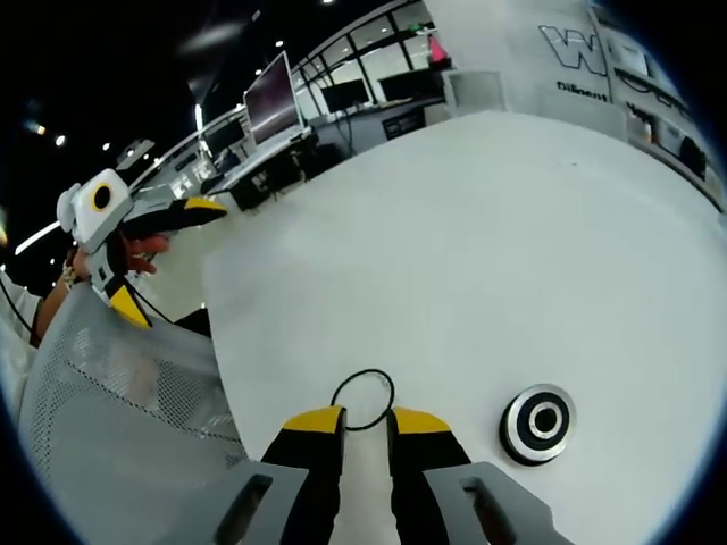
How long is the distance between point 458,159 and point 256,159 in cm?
42.8

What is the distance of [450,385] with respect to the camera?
0.432ft

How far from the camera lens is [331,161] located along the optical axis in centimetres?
237.3

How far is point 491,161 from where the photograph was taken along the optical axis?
327 millimetres

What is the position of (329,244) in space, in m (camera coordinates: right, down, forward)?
(-0.044, -0.055, 0.282)

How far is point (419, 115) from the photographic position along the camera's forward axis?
69.39 inches

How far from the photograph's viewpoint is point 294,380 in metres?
0.168

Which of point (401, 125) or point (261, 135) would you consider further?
point (401, 125)

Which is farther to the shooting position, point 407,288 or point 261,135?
point 261,135

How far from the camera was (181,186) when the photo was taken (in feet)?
12.415

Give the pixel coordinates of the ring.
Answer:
[364,400]

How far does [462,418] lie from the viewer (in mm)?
115

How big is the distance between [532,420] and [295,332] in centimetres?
18.7

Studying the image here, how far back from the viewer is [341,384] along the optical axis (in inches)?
6.08

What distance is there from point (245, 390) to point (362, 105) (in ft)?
9.657

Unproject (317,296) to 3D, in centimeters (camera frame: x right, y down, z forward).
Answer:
(-4.6, 0.6, 22.4)

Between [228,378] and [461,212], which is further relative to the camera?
[461,212]

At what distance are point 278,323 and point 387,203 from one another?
0.208m
